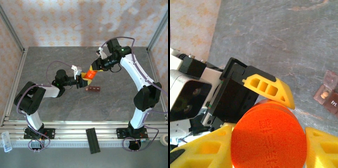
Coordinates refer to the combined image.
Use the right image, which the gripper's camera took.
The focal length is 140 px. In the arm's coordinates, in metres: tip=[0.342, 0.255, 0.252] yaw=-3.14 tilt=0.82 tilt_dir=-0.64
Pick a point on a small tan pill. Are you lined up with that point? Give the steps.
Small tan pill: at (325, 94)
Spot straight below the gripper: (271, 134)
Gap right in the image ≈ -0.040 m (as if seen from straight overhead; perspective puts the point's pixel right of the landing spot)
Gap up in the image ≈ 0.011 m
Image right, in the arm's axes = (cos(yaw), sin(yaw)) = (cos(-3.14), sin(-3.14)) = (-1.000, -0.002)
Image up, in the arm's axes = (-sin(yaw), cos(yaw)) = (0.002, -1.000)
Move = gap right * image right + gap up * image up = -0.040 * (-1.000, -0.002) + 0.011 * (0.002, -1.000) = (0.040, -0.011) m
Target = tip + move = (0.342, 0.255) + (0.040, -0.011) = (0.382, 0.244) m
Length of the move = sqrt(0.040^2 + (-0.011)^2) = 0.041 m
Lined up (within 0.02 m)? 0.041 >= 0.02, so no
